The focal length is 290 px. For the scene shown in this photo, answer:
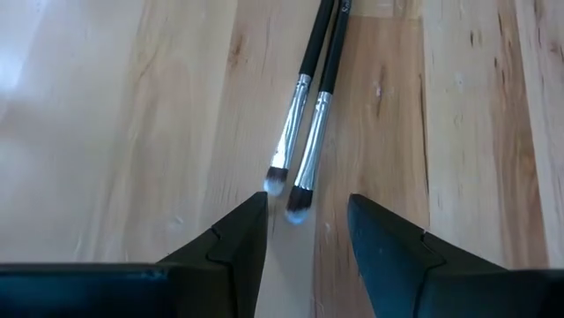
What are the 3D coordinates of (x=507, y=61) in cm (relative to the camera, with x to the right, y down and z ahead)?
(10.1, -4.5, 12.7)

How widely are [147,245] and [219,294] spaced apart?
0.069m

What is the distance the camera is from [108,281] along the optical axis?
0.112 ft

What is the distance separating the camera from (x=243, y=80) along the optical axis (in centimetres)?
12.4

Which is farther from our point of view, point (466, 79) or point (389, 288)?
point (466, 79)

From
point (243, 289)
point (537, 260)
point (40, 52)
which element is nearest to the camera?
point (243, 289)

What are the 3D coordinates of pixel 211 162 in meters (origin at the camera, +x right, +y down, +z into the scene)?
(-0.029, 0.000, 0.115)

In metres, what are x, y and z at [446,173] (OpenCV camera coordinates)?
(0.066, 0.005, 0.114)

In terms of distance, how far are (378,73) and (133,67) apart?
0.356 feet

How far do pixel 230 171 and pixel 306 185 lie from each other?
0.031 metres

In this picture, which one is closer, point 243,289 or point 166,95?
point 243,289

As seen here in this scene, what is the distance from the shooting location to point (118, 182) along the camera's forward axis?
0.371 ft

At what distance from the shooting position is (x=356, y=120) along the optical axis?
0.120m

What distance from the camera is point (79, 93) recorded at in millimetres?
123

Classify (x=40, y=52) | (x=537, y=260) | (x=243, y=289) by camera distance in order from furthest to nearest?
(x=40, y=52) > (x=537, y=260) > (x=243, y=289)

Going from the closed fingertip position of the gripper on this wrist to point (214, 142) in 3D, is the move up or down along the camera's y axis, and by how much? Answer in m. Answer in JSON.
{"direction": "up", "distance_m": 0.027}

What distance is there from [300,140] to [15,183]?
4.54 inches

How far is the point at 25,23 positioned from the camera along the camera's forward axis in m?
0.131

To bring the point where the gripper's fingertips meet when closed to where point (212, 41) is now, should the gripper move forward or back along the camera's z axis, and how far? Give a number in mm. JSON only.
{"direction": "forward", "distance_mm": 20}

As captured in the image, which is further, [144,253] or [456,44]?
[456,44]

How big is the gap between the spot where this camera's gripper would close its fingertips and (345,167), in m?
0.023

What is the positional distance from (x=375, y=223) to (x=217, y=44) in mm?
102

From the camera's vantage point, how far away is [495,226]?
10.9cm

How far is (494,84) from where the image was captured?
124 millimetres

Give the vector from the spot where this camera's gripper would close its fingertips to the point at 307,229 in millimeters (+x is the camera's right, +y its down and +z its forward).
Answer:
(-1, 7, -1)

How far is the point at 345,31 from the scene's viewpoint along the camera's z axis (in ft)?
0.422
